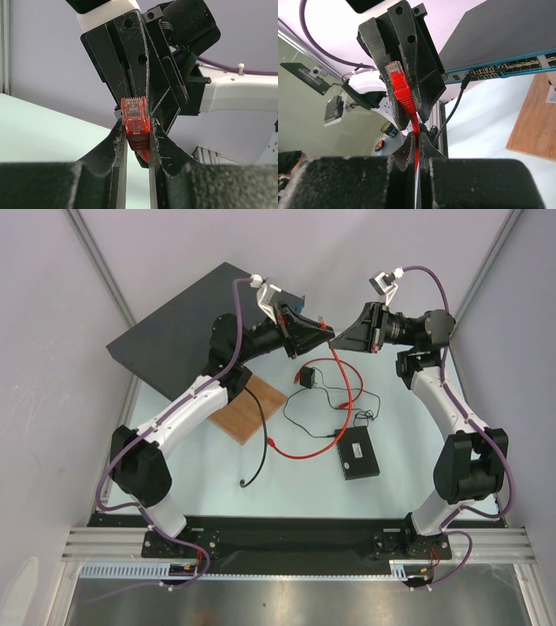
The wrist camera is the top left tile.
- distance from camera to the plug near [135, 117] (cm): 12
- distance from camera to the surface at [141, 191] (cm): 62
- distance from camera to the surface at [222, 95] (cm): 30
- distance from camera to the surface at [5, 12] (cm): 65
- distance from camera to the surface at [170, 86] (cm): 21
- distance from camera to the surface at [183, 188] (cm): 4
